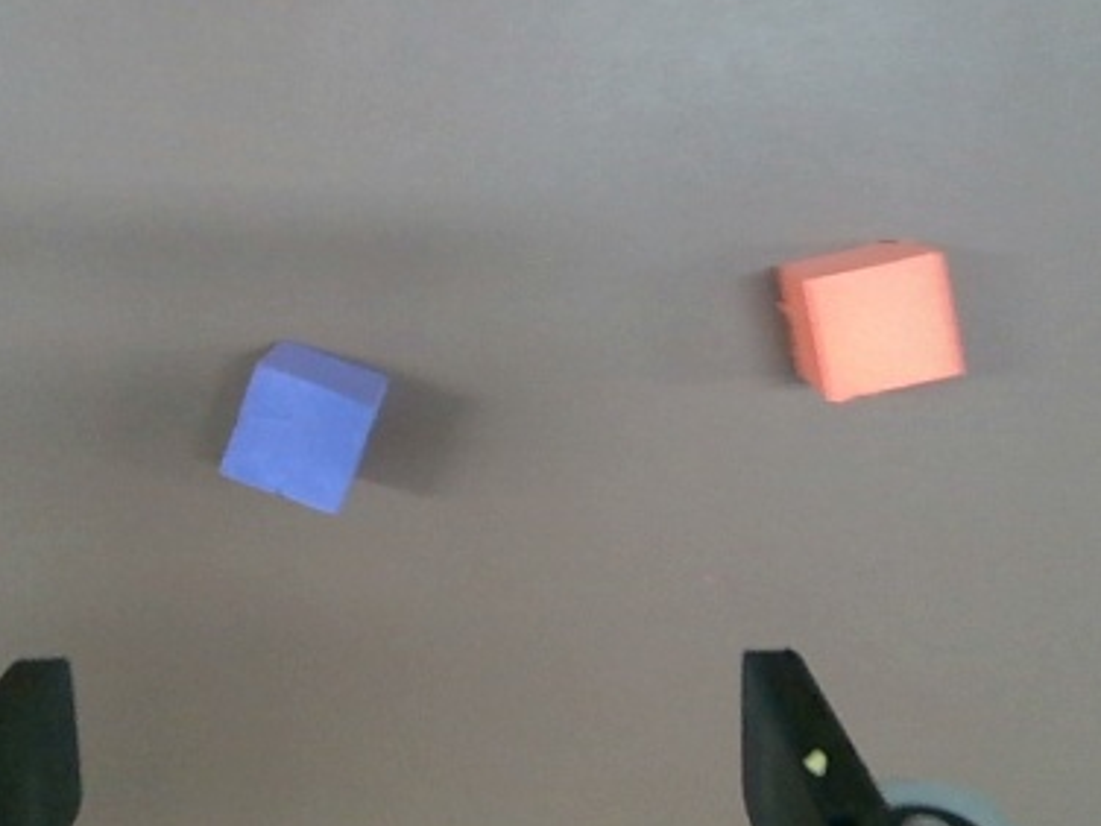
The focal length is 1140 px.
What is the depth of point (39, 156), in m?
0.585
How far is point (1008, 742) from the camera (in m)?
0.605
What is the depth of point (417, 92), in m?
0.571
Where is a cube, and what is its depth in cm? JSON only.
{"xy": [308, 414], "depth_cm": 53.8}
